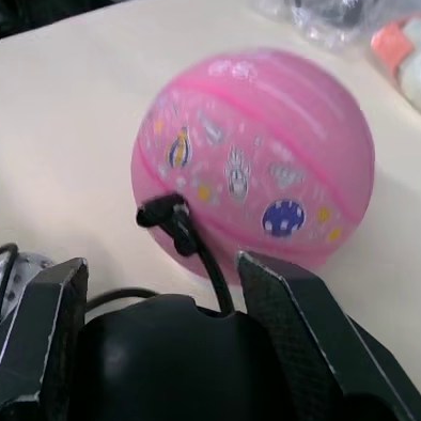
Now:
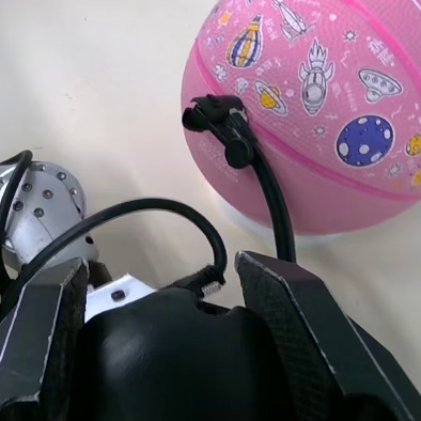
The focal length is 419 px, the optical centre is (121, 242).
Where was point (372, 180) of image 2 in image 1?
[295, 245]
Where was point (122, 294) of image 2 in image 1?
hidden
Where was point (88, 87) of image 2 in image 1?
[53, 165]
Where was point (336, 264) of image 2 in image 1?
hidden
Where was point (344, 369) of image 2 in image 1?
on the gripper
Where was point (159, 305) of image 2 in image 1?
on the gripper
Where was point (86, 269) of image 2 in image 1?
on the gripper
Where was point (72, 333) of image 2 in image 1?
on the gripper
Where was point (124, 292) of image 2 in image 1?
hidden
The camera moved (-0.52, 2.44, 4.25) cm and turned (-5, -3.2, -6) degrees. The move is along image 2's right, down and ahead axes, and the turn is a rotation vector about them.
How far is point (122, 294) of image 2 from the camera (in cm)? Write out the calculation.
Same point in image 1: hidden, so can't triangulate
Estimated depth ≈ 19.1 cm
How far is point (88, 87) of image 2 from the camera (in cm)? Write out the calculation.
Same point in image 1: (53, 165)
Lens distortion: small
With the camera's turn undone = (53, 165) rotated by (5, 3.2, 6) degrees = (86, 122)
Parallax in y = 122 - 87 = 35 px
Pixels from centre = 122 - 242 = -120 px
Depth = (focal length × move down - pixels from centre × move ahead) / parallax = (419 × 2.44 - (-120) × 4.25) / 35 = (1022.36 - (-510)) / 35 = 1532.36 / 35 = 43.8 cm
